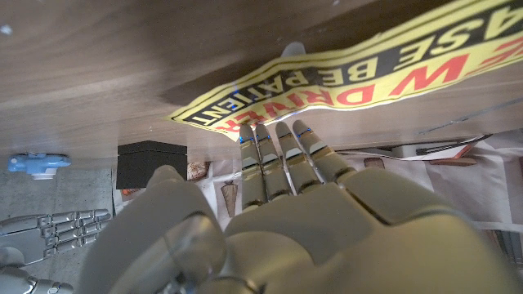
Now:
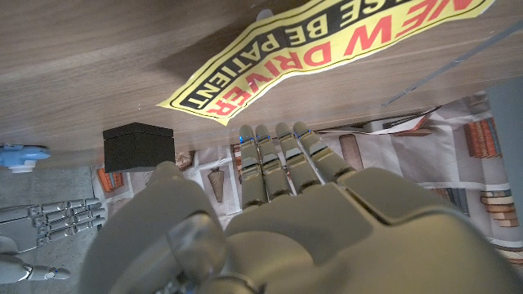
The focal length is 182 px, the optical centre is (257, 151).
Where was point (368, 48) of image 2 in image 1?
[422, 88]
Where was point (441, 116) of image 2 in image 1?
[490, 145]
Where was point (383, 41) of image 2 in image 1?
[446, 80]
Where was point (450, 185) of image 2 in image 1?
[500, 227]
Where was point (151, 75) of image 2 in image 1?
[159, 104]
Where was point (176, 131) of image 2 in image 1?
[190, 148]
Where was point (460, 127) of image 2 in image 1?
[514, 159]
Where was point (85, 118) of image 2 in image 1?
[98, 136]
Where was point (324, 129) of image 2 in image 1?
[346, 150]
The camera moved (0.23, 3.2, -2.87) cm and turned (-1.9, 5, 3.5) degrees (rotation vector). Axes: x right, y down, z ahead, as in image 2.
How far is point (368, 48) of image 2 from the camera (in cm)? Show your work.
In image 1: (422, 88)
Lens distortion: small, but non-square pixels can throw off triangulation
Estimated depth: about 16.6 cm
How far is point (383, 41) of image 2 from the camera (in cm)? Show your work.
In image 1: (446, 80)
Lens distortion: small, but non-square pixels can throw off triangulation
Estimated depth: about 15.9 cm
